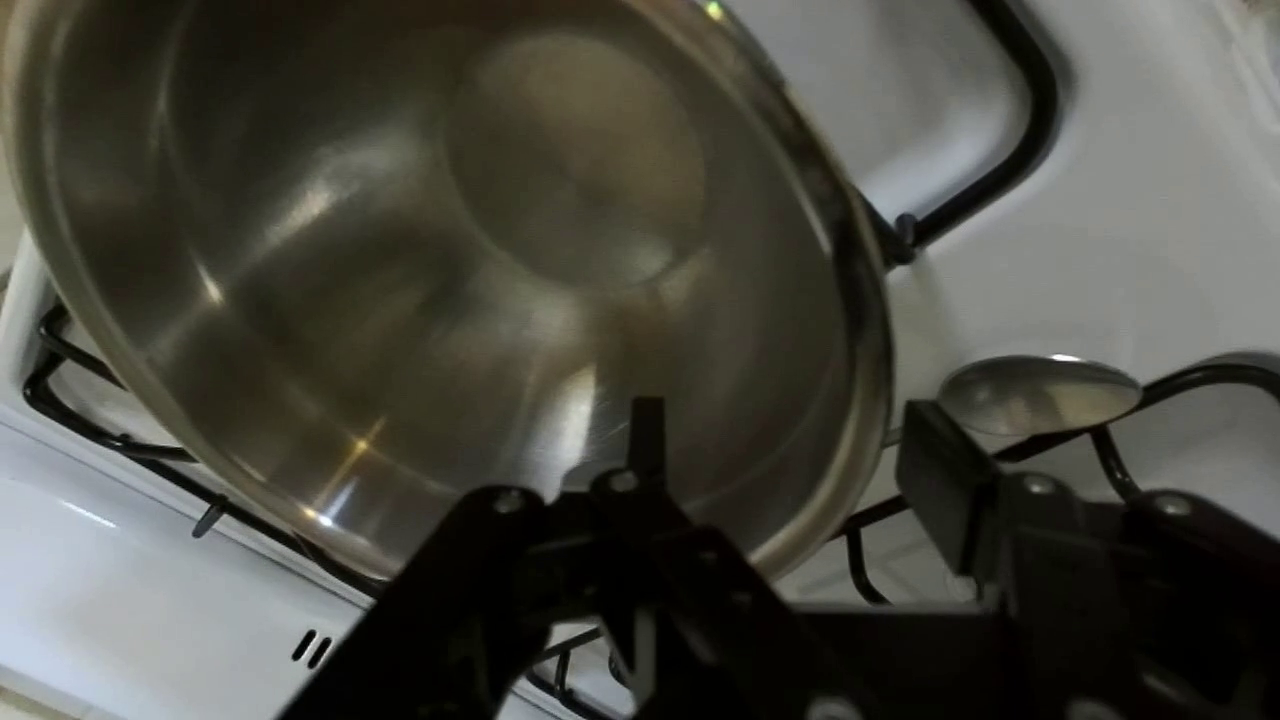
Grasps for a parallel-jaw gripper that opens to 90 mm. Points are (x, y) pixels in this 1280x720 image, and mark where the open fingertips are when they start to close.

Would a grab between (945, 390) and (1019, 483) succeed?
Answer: No

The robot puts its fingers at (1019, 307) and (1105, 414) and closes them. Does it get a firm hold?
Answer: Yes

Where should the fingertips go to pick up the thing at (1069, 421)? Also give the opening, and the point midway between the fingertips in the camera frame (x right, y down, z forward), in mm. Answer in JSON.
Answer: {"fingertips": [[999, 296], [1063, 451]], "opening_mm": 78, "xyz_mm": [137, 6, 259]}

